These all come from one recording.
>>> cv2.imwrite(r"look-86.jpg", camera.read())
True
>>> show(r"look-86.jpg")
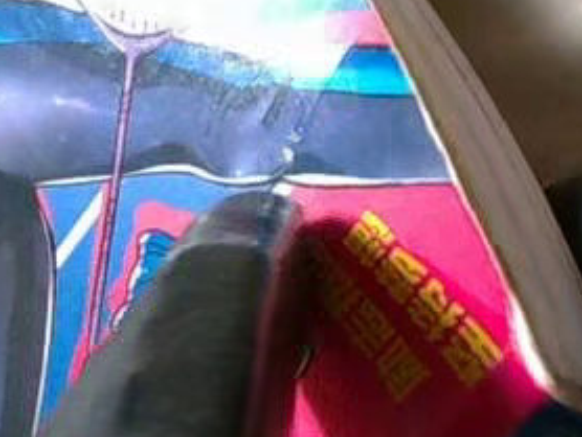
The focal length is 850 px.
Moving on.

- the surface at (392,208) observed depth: 9.3 centimetres
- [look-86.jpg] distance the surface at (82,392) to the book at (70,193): 7.7 centimetres
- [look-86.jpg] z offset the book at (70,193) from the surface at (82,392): 7.3 centimetres
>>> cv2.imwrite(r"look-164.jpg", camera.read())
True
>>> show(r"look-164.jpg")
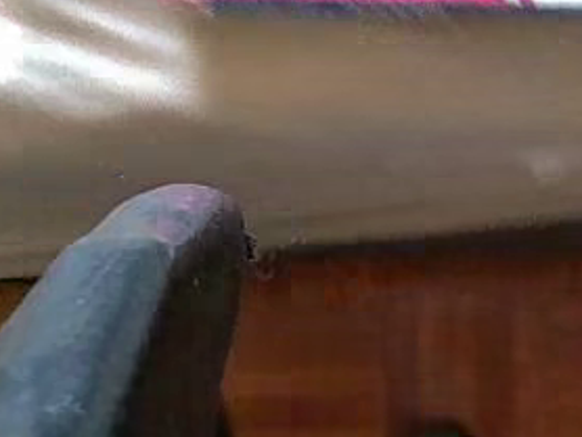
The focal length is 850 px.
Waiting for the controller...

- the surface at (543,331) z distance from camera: 67.0 centimetres
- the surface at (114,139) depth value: 32.2 centimetres
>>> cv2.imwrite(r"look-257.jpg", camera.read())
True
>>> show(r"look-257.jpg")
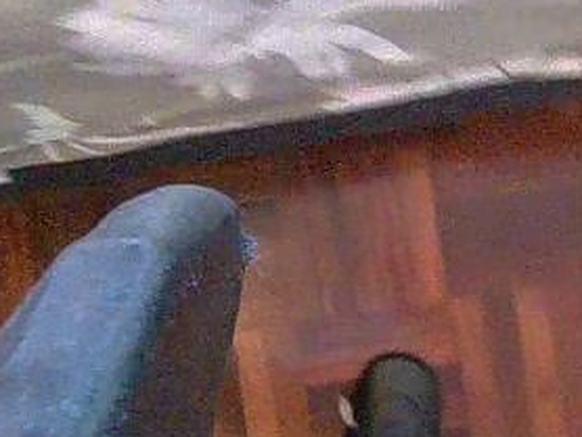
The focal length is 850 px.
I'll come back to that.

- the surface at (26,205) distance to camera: 71.1 centimetres
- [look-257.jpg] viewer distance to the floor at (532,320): 67.1 centimetres
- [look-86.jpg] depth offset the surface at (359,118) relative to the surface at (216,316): 3.1 centimetres
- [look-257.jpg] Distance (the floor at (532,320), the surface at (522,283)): 3.3 centimetres
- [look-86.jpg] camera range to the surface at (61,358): 13.9 centimetres
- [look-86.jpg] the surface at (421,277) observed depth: 8.9 centimetres
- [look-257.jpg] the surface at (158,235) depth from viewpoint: 8.1 centimetres
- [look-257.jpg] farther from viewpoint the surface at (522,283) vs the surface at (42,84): the surface at (522,283)
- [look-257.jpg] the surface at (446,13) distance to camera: 36.8 centimetres
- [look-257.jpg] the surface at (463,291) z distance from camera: 67.8 centimetres
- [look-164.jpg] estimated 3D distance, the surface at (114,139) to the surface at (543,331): 45.9 centimetres
